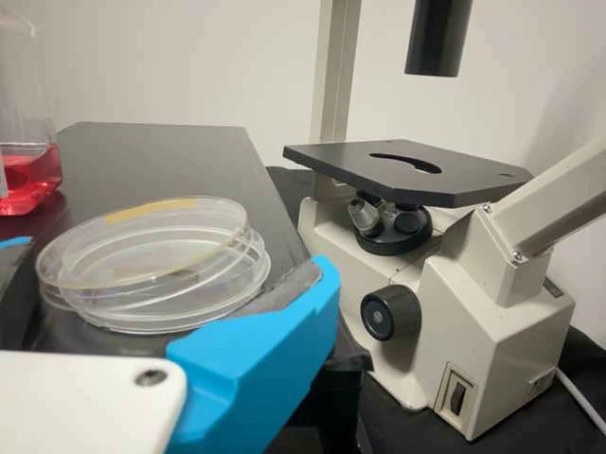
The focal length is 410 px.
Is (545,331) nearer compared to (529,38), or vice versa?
(545,331)

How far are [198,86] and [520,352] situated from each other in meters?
0.96

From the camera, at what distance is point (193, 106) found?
1.06m

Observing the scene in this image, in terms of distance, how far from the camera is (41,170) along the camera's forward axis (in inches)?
11.35

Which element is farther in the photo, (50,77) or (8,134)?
(50,77)

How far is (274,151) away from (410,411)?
0.89 m

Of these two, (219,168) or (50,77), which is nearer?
(219,168)

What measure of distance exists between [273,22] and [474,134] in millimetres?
602

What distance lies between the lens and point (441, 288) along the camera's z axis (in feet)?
1.06

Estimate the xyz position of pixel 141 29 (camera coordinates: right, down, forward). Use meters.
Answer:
(-0.382, -0.464, 0.982)

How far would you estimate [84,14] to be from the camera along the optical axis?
3.147 feet

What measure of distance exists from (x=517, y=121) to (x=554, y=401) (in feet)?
1.24

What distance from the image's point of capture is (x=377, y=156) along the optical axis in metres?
0.42

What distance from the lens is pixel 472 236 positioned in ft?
1.06

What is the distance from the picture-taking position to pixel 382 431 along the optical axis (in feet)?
1.08

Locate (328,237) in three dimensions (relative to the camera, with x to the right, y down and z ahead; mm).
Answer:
(26, 13, 441)

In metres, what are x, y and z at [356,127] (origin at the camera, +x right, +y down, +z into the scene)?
(0.121, -0.228, 0.946)

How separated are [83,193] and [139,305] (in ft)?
0.66

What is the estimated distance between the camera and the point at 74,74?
1.01 metres

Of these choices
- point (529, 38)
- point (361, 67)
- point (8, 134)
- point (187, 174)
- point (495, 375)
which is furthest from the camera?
point (361, 67)

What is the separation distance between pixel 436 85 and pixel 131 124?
52.0 centimetres

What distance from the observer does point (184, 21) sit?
3.230 ft

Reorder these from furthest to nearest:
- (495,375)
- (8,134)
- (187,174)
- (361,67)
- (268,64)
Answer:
(268,64) > (361,67) > (187,174) > (495,375) > (8,134)
